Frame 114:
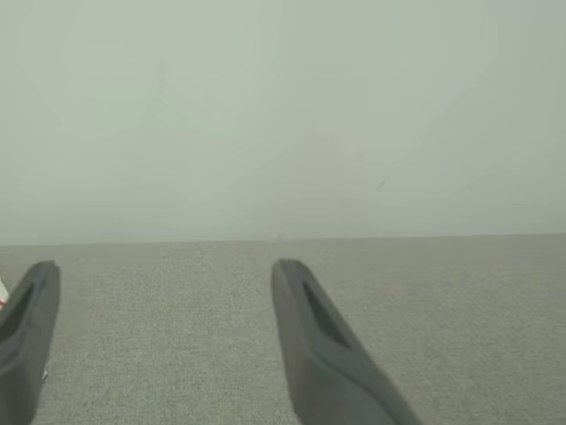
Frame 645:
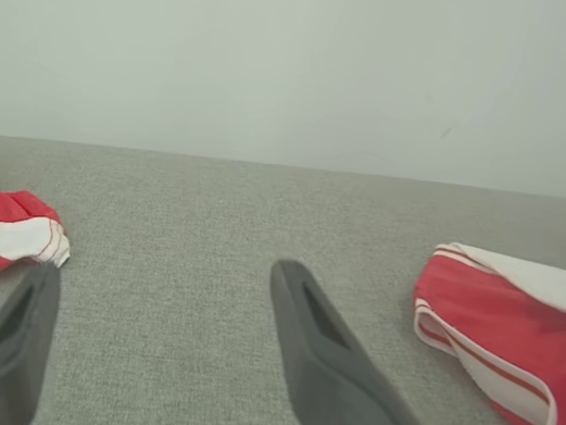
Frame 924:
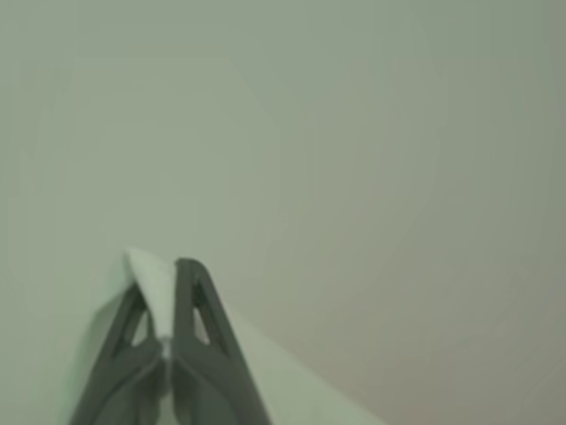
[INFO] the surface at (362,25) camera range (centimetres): 23.7
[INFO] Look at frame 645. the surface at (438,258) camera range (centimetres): 33.3
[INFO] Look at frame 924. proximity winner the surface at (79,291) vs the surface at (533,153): surface at (79,291)
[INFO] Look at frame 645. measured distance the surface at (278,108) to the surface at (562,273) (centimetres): 35.8
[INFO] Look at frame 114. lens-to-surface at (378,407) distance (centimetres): 7.9
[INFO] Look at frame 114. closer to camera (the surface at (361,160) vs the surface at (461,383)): surface at (461,383)
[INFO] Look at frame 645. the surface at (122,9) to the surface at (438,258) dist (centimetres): 40.8
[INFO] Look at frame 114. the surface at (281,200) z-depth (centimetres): 67.0
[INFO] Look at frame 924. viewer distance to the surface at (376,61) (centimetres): 24.1
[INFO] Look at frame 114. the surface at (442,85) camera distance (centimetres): 66.6
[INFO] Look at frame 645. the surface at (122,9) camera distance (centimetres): 54.5
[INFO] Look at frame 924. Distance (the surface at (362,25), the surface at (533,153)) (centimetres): 12.9
